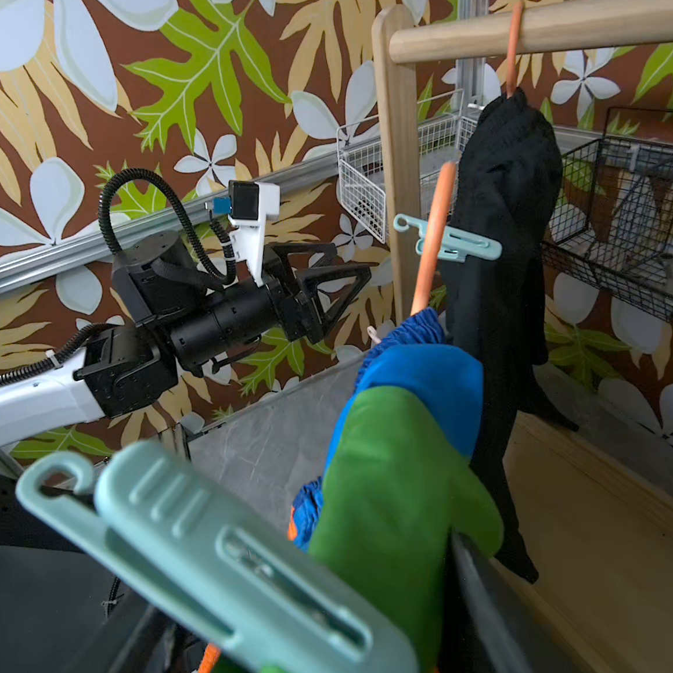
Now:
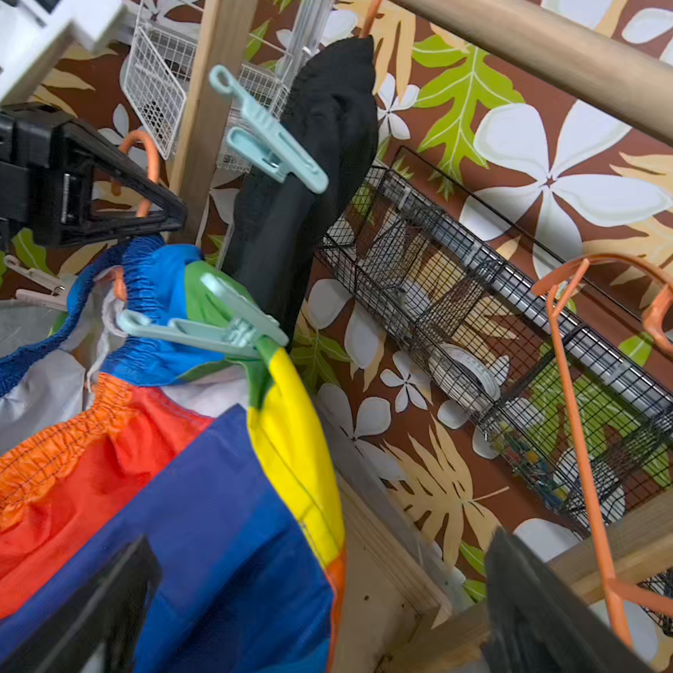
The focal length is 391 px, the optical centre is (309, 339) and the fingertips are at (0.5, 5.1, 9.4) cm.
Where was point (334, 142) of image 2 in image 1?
[501, 209]
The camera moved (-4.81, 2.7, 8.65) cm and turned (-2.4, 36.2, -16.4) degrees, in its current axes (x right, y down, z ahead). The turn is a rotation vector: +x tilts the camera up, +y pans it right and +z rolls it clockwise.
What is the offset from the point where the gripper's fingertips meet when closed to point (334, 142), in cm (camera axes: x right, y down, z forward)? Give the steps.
Match in image 1: (501, 209)
Lens distortion: small
Corrected for the turn = (501, 209) rotated by (2.4, -36.2, 16.4) degrees = (271, 226)
Shift in y = 226 - 142 = 84 px
Pixels from centre = 226 - 339 = -113 px
Depth = (focal length * move down - pixels from centre * move ahead) / shift = (391 * 2.7 - (-113) * 8.65) / 84 = (1055.7 - (-977.45)) / 84 = 2033.15 / 84 = 24.2 cm
Right of the camera: about 1.5 cm
Down from the camera: about -11.4 cm
From the fingertips = (right, down, depth) - fingertips = (1.5, -11.4, 24.2) - (0.5, 5.1, 9.4) = (1.0, -16.5, 14.8) cm
Between the fingers? no
